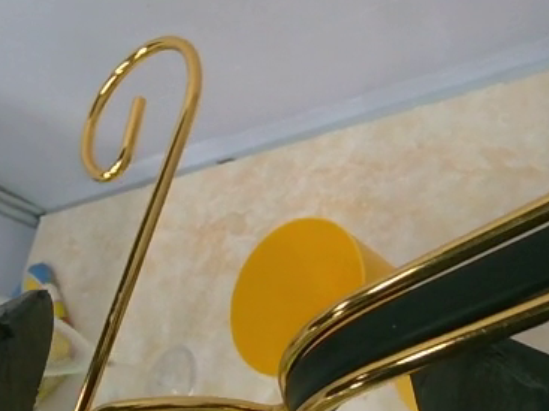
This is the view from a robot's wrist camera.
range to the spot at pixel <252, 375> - 19.7 inches
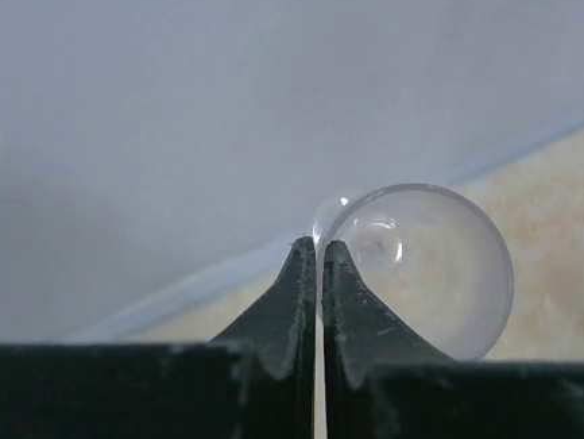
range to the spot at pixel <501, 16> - 19.2 inches
